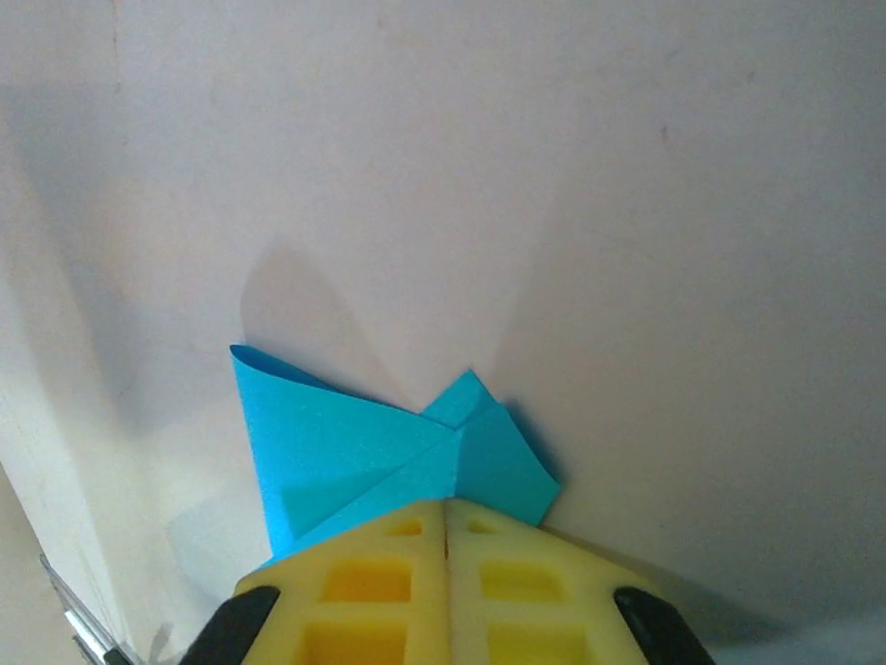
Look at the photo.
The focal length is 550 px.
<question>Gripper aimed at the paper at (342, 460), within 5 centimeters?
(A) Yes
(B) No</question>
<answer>A</answer>
